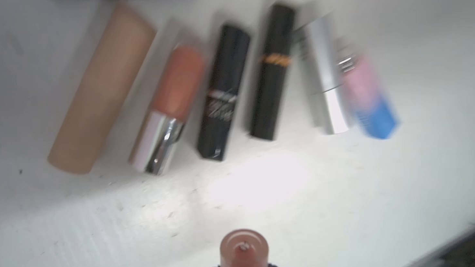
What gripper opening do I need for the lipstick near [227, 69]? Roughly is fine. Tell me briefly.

Best guess: 2 cm.

